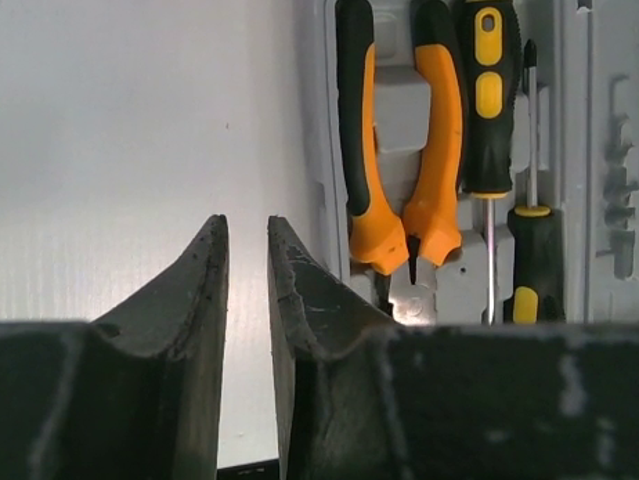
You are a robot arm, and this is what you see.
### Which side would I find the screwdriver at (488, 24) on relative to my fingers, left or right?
right

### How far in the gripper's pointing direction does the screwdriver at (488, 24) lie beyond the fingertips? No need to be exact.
approximately 10 cm

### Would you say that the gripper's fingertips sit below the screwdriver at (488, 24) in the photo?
yes

